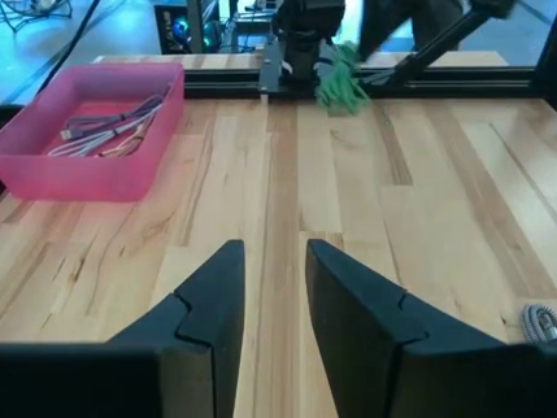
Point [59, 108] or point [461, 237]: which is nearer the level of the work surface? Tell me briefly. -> Of point [59, 108] and point [461, 237], point [461, 237] is lower.
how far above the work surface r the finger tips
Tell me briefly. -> The fingertips are 22.6 centimeters off the work surface.
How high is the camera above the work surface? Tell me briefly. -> The camera is 31.0 centimeters above the work surface.
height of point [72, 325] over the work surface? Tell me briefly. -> Relative to the work surface, the height of point [72, 325] is 0.0 centimeters.
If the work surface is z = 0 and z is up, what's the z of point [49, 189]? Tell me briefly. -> Relative to the work surface, the height of point [49, 189] is 2.0 centimeters.
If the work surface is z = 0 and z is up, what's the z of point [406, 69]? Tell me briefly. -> Relative to the work surface, the height of point [406, 69] is 4.5 centimeters.
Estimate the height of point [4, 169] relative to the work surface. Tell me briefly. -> Measured up from the work surface, point [4, 169] is at 4.9 centimeters.
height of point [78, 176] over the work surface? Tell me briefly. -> Measured up from the work surface, point [78, 176] is at 4.1 centimeters.
